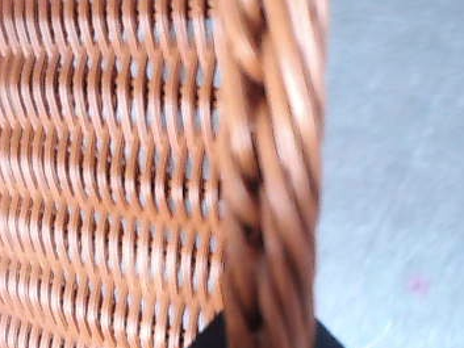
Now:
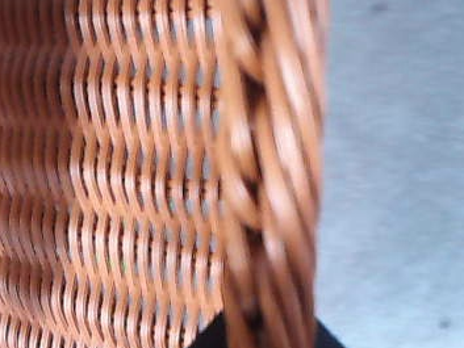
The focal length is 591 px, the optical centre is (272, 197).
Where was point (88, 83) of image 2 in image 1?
moved
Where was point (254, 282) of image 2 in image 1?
moved
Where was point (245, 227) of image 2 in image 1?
moved
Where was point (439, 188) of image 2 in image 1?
out of view
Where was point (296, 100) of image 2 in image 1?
moved
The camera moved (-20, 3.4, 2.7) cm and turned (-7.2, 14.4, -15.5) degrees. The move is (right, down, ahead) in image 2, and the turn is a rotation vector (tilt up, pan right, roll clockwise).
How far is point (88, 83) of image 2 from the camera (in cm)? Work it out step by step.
In image 1: it moved, so can't triangulate
Depth ≈ 18.5 cm
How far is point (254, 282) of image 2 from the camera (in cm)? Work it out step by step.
In image 1: it moved, so can't triangulate
Depth ≈ 9.0 cm
